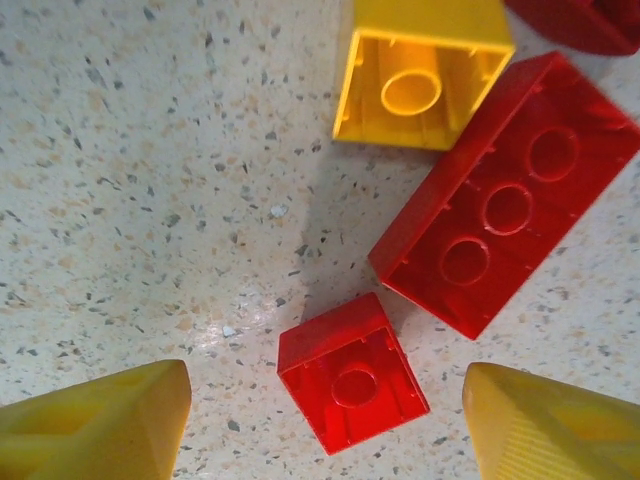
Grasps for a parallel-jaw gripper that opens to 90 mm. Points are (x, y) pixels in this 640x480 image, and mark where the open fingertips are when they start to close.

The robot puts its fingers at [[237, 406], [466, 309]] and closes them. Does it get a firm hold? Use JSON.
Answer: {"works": false, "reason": "blocked"}

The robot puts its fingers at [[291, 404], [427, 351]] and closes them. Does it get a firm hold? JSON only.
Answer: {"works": true}

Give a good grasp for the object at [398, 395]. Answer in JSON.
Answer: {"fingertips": [[251, 320], [442, 374]]}

